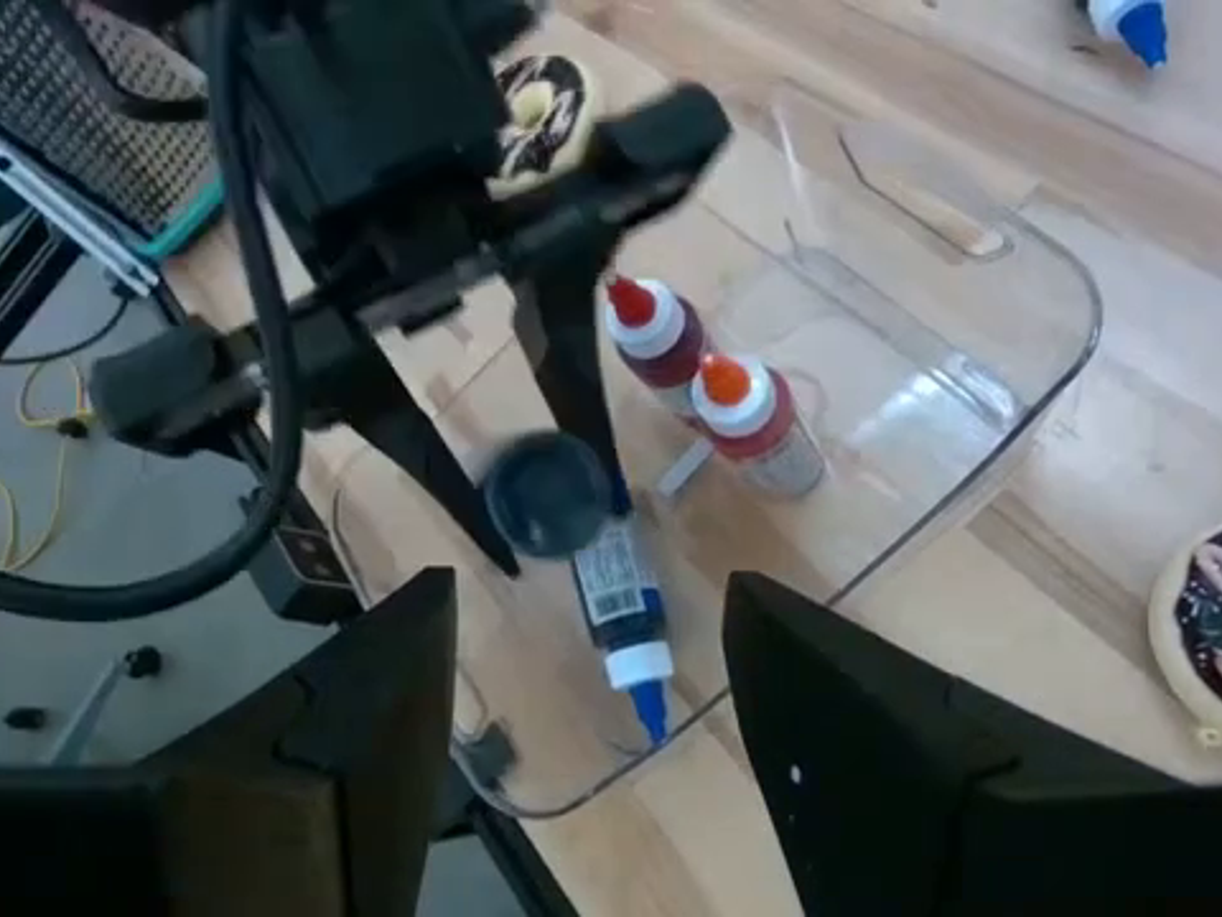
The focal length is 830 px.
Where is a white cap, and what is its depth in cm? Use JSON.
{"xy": [635, 663], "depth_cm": 34.8}
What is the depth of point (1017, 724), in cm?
6.6
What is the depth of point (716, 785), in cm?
35.1
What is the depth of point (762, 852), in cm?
33.6
